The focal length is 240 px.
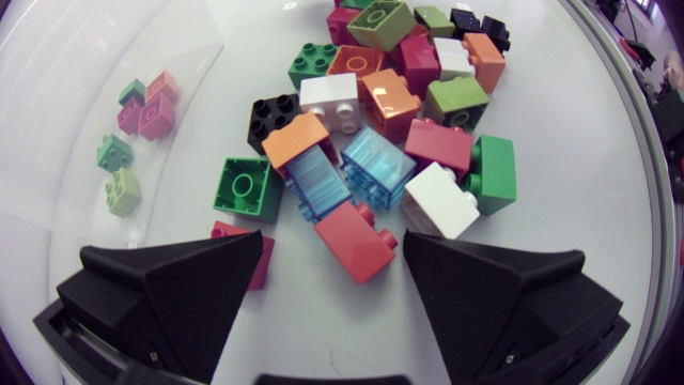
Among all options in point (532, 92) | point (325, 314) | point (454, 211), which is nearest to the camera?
point (454, 211)

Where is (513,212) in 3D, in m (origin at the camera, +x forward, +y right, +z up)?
(0.112, 0.107, -0.022)

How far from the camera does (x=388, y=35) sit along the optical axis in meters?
0.126

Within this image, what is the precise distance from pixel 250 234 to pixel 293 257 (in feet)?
0.138

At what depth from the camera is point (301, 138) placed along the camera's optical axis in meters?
0.118

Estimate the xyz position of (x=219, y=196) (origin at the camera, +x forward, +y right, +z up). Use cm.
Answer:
(12.5, -6.3, -1.2)

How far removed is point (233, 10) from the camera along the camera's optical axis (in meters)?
0.262

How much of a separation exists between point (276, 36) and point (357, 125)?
0.143 metres

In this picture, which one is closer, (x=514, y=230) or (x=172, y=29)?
(x=514, y=230)

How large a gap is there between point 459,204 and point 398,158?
34 millimetres

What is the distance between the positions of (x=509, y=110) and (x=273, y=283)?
0.193 meters

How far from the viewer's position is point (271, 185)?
128mm

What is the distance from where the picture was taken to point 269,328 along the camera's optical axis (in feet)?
0.378

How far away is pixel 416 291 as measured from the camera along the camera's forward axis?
110 millimetres

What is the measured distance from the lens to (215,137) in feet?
0.568

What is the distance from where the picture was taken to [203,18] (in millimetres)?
178

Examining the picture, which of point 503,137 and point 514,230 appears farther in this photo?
point 503,137

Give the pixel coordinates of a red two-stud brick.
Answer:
(355, 243)
